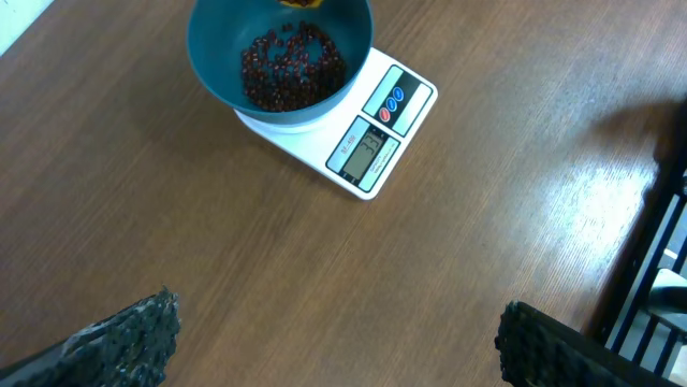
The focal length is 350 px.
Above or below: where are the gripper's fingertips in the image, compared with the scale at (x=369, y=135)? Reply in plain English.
In the image, the gripper's fingertips are below the scale at (x=369, y=135).

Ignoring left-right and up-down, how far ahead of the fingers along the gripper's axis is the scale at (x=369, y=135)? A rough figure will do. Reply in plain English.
The remaining forward travel before the fingers are even with the scale at (x=369, y=135) is 12 in.

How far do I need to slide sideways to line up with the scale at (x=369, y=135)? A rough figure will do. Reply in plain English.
The lateral offset of the scale at (x=369, y=135) from the gripper fingertips is 1 in right.

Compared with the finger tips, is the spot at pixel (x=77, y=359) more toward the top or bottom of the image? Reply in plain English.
The spot at pixel (x=77, y=359) is closer to the bottom edge than the finger tips.

